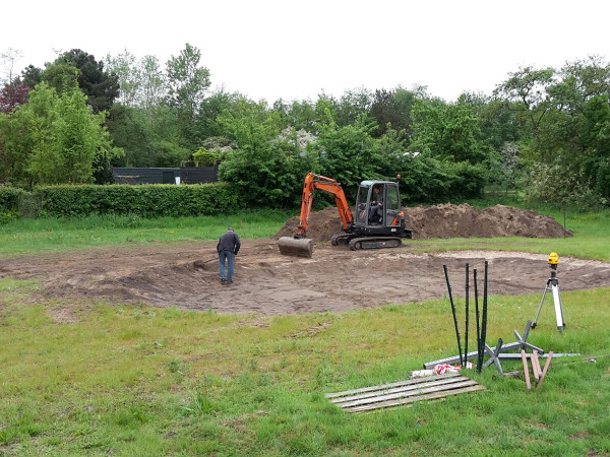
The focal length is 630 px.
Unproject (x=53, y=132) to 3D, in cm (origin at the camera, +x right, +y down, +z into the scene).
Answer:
(-1214, -465, 3150)

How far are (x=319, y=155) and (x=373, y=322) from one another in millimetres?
23361

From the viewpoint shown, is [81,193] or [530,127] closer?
[81,193]

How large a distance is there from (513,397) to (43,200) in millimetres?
25607

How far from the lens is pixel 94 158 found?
3298 cm

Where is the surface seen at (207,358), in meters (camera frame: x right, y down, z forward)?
(-1.43, 1.93, 9.47)

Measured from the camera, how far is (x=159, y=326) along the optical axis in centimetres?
1181

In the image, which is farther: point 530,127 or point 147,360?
point 530,127

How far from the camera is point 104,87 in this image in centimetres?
5785

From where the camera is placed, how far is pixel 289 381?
819cm

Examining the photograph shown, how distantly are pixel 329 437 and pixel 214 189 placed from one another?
87.7 ft

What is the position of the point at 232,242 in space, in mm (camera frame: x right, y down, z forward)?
(-1878, 357, 16626)

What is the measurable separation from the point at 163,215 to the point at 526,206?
70.8 feet

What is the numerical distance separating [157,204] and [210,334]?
20.5 m

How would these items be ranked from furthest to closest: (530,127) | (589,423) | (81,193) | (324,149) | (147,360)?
(530,127), (324,149), (81,193), (147,360), (589,423)

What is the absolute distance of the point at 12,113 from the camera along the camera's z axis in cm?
3522

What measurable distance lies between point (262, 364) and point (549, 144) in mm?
33936

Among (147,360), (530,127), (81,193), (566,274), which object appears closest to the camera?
(147,360)

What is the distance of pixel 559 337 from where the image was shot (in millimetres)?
9374

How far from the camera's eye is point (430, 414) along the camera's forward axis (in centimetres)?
659

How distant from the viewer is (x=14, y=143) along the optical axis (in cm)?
3280

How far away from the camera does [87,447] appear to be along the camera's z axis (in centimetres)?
623

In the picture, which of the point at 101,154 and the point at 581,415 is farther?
the point at 101,154
